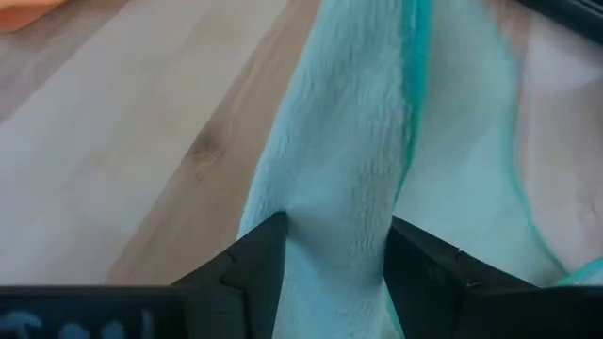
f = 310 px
depth at the raised strip at column 339, row 169 = 4 inches
